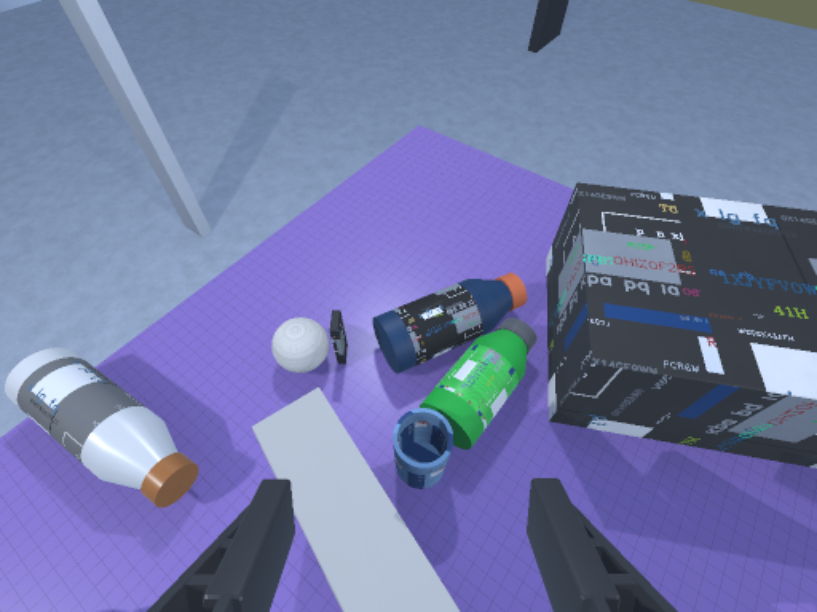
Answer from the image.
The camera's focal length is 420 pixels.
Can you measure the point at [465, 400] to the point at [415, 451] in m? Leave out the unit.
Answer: 0.056
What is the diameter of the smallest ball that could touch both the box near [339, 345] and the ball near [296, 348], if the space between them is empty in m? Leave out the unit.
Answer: 0.005
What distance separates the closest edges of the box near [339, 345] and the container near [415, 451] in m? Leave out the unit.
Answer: 0.079
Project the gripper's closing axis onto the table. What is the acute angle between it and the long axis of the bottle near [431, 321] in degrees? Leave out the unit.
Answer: 27
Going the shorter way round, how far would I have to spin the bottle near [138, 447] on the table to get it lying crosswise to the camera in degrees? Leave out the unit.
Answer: 32
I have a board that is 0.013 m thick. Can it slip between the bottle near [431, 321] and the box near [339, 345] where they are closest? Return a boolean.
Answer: true
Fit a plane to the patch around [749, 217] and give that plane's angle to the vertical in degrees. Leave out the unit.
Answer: 90
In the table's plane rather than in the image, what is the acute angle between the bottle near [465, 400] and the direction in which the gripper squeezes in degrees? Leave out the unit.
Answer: 51
